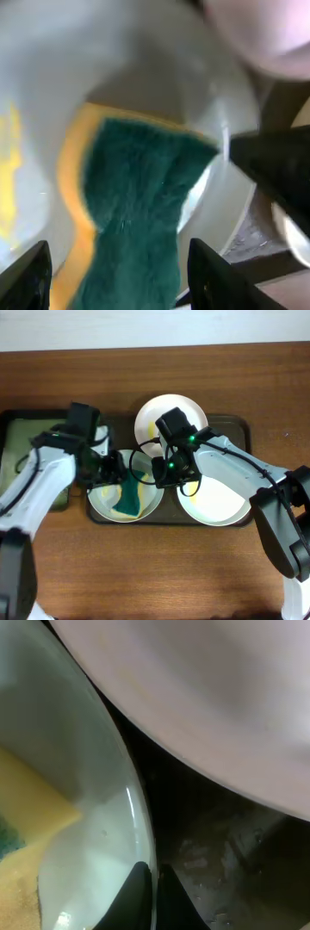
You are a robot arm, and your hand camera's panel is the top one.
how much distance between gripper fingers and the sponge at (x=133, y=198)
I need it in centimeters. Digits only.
4.0
